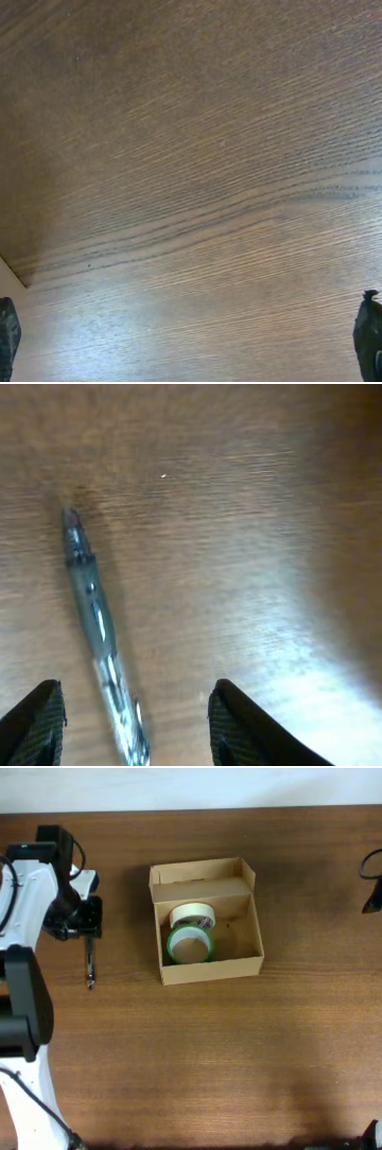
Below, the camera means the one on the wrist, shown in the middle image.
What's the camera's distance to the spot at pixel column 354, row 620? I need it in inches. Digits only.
6.5

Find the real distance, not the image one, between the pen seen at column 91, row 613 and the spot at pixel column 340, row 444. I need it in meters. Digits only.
0.107

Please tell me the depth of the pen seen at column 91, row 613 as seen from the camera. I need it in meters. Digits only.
0.124

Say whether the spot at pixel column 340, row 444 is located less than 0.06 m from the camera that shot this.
No.

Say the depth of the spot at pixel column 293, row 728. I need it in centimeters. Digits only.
18.6

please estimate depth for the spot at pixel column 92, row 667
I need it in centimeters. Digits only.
14.0

